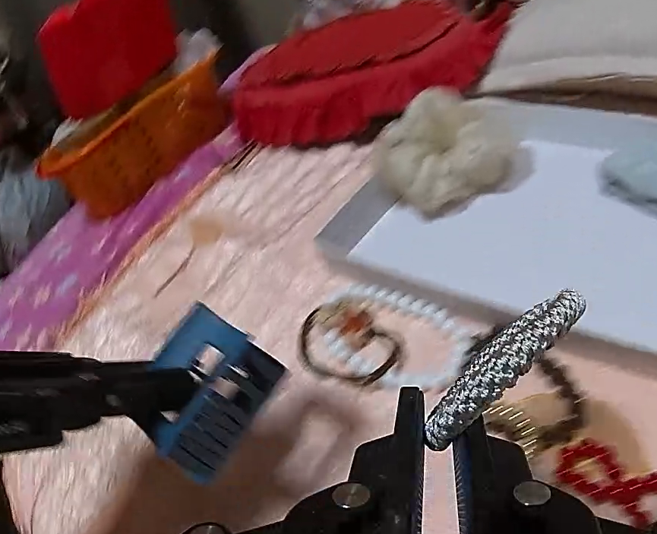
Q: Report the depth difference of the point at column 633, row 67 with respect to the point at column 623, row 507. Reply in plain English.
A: 6.5 inches behind.
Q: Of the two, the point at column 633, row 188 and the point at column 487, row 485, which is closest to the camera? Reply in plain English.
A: Pretty sure it's the point at column 487, row 485.
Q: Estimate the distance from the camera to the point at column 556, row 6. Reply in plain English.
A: Depth: 15.4 inches.
